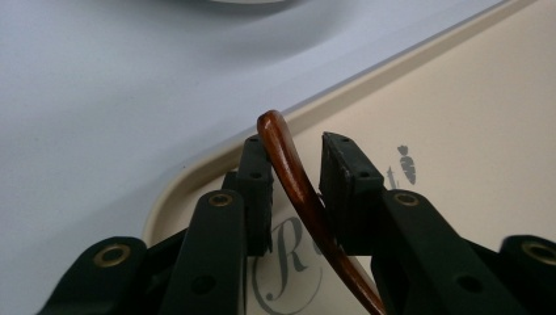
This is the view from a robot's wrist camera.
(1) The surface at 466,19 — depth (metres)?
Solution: 0.197
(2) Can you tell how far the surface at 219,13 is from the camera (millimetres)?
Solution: 140
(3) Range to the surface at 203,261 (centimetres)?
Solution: 5.5
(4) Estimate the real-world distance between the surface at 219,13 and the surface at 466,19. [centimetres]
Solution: 17.2
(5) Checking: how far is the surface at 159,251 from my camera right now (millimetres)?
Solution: 66
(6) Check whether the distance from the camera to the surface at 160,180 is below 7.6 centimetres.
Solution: No
